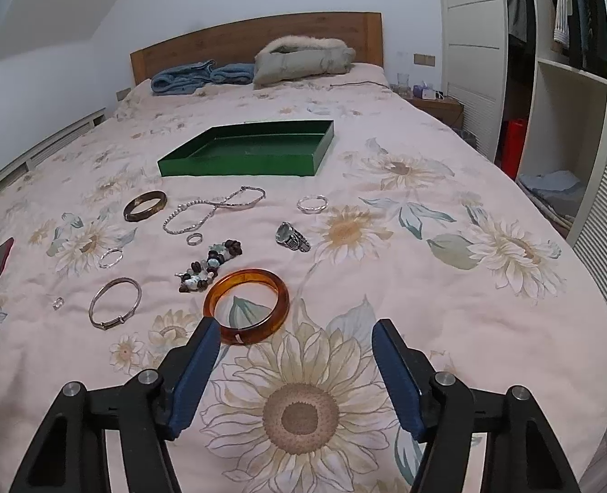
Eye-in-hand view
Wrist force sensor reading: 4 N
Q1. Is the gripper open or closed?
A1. The gripper is open.

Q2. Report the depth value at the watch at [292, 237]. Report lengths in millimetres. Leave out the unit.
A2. 301

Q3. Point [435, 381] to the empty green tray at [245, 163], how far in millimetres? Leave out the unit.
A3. 413

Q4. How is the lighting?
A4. The scene is evenly lit with soft, fairly bright light.

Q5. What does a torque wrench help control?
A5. It helps control how tightly a bolt or nut is fastened.

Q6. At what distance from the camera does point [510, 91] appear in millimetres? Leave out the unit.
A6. 981

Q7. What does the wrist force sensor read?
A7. The wrist force sensor reads 4 N.

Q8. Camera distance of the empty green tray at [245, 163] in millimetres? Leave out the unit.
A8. 422

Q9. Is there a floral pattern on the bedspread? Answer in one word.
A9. Yes

